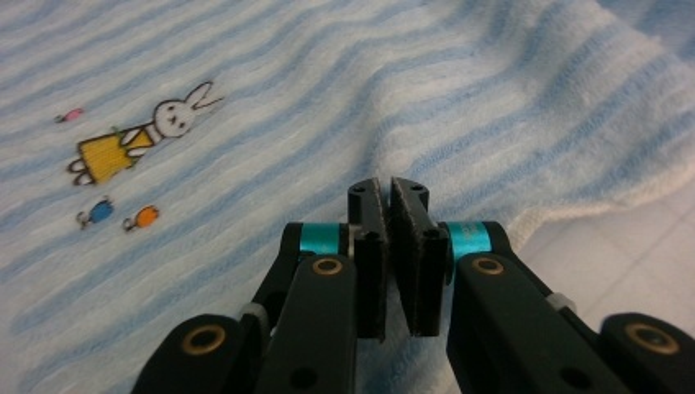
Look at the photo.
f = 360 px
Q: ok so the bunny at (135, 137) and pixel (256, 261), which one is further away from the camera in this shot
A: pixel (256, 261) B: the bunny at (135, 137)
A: B
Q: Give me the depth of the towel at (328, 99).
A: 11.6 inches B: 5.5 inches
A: B
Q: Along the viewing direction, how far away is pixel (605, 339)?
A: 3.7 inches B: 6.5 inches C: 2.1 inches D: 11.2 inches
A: C
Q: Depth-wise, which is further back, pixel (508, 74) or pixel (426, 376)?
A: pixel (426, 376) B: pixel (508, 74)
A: B
